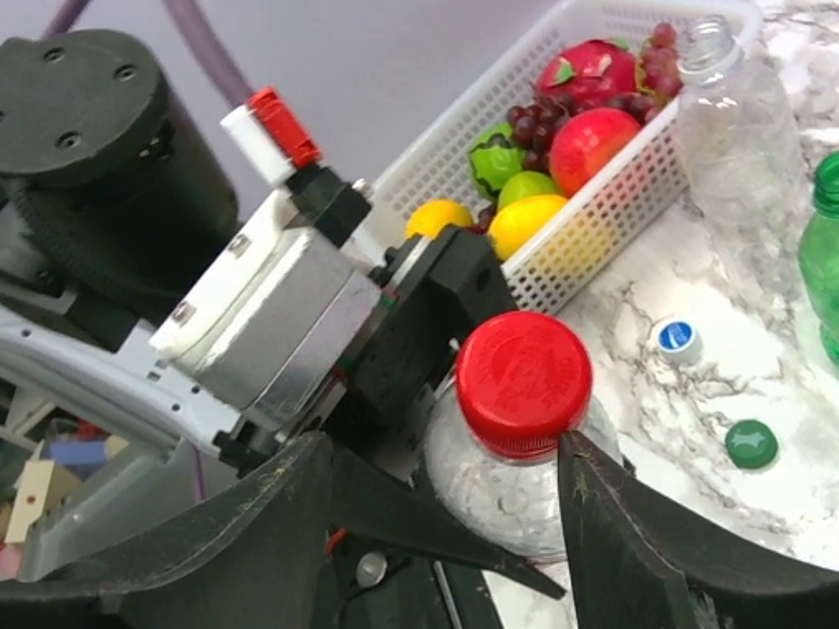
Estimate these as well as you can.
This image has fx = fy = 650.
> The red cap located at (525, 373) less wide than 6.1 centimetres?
Yes.
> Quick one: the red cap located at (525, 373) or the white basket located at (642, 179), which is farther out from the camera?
The white basket.
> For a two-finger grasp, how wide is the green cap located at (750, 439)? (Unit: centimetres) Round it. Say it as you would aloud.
Three centimetres.
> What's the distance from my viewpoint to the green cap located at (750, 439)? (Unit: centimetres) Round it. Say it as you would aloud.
Forty-one centimetres.
